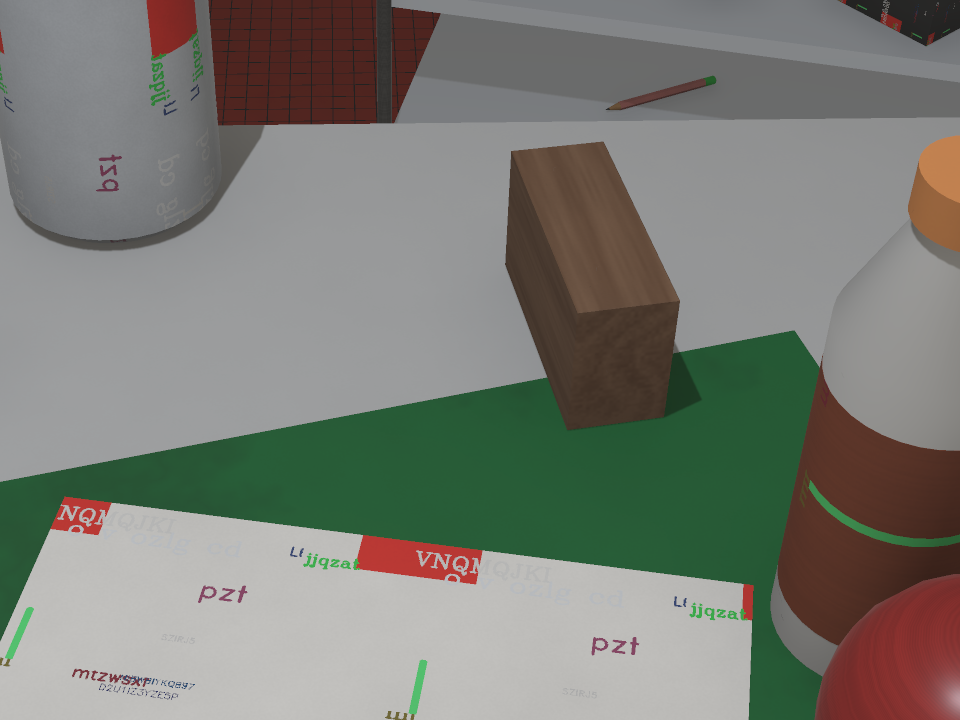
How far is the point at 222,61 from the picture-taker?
201.6 centimetres

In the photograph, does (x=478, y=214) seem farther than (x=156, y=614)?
Yes

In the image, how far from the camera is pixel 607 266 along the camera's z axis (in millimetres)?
553

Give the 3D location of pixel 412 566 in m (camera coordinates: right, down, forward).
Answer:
(-0.020, 0.061, 0.523)

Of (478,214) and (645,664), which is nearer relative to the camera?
(645,664)

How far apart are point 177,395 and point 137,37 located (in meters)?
0.118

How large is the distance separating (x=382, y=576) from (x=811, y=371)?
0.170 metres

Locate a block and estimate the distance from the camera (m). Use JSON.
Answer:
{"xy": [589, 285], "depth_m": 0.545}

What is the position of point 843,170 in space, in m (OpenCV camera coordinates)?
(0.141, -0.073, 0.684)

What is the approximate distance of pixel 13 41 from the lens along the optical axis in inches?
22.80

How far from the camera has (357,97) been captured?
1970mm

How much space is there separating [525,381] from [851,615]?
15.2 cm

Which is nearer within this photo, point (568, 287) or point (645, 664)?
point (645, 664)

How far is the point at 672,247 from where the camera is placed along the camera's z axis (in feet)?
2.112

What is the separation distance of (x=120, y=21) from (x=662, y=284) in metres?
0.195

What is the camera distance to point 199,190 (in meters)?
0.636

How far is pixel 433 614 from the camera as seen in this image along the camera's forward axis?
0.509 meters

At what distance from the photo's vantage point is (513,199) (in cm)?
60.4
